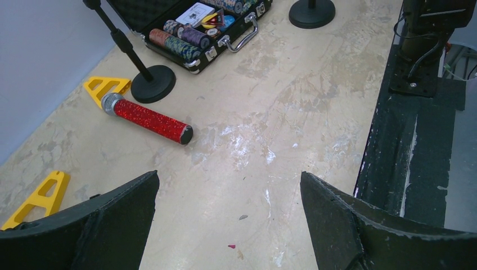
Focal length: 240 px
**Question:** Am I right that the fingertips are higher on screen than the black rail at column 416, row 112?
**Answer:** no

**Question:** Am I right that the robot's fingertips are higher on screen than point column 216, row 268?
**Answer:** yes

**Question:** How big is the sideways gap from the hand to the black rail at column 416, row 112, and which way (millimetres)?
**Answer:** right 301 millimetres

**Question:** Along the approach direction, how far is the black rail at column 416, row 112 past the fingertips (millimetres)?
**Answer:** 215 millimetres

